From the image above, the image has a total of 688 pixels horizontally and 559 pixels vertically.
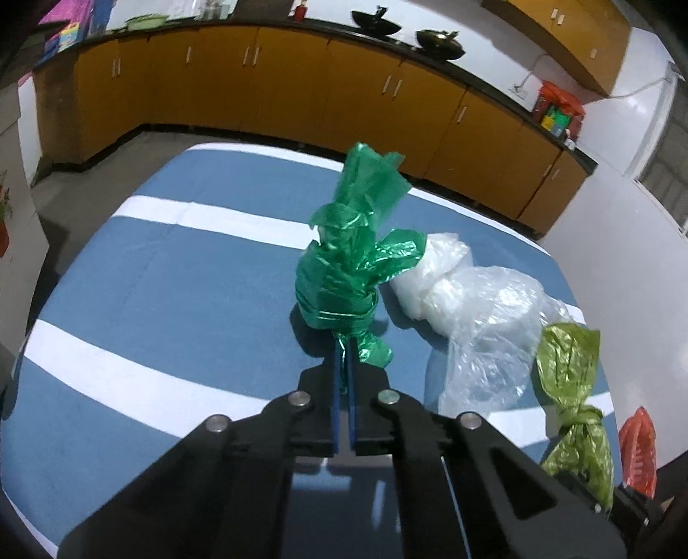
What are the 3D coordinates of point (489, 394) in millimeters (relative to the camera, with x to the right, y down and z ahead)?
(78, 61, 116)

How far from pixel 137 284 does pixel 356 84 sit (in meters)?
1.402

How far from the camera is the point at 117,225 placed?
147 millimetres

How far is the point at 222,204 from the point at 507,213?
75.31 inches

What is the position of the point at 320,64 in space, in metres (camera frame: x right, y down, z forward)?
(-0.115, -1.086, 1.009)

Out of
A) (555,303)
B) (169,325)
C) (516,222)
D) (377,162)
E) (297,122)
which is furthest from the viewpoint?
(516,222)

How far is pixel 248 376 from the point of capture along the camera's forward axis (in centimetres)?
11.8

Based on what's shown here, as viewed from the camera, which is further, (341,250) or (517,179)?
(517,179)

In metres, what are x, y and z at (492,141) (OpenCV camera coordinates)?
(0.873, -0.814, 1.223)

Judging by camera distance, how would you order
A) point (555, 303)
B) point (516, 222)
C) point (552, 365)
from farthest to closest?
point (516, 222), point (555, 303), point (552, 365)

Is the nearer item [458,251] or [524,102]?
[458,251]

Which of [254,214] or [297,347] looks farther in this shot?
[254,214]

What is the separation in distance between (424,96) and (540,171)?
0.929 metres

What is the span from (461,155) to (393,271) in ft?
5.156

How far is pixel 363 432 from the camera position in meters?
0.065

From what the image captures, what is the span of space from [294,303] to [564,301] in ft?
1.132

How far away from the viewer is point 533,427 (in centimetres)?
13.7

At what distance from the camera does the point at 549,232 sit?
1.614 m

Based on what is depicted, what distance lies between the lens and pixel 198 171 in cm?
21.5

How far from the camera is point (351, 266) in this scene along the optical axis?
0.107 meters

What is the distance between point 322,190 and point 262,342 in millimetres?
164

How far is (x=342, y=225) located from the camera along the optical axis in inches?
4.05

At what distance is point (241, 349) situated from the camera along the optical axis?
0.126 metres
